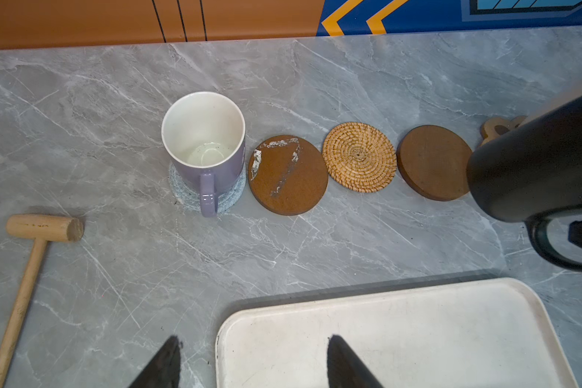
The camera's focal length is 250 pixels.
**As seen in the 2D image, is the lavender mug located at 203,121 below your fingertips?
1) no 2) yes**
1

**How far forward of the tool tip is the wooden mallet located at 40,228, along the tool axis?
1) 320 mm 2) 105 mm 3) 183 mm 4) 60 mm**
3

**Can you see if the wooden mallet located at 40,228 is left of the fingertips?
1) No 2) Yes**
2

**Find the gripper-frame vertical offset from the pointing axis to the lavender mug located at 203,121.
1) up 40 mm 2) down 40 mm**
1

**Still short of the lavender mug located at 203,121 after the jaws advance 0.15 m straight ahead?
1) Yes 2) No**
1

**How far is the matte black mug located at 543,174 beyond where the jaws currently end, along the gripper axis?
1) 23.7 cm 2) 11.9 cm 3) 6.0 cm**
2

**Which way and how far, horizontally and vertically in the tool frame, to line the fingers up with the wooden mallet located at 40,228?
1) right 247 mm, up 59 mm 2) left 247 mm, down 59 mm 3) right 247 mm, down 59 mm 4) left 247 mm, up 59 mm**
2

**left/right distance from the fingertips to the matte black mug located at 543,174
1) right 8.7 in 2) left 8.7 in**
1

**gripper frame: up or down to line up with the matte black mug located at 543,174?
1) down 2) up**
2

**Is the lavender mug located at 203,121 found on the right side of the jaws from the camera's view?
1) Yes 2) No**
2

